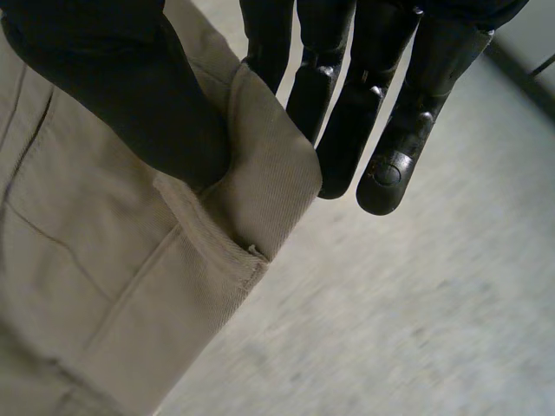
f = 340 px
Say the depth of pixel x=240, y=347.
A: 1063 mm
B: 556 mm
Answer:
B
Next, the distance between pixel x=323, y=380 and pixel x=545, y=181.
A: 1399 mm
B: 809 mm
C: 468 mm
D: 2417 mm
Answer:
B
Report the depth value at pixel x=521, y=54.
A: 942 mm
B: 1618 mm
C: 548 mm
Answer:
A
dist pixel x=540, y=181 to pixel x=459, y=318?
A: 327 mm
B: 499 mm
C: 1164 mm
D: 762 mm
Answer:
B
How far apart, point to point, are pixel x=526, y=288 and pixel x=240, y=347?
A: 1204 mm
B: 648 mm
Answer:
B
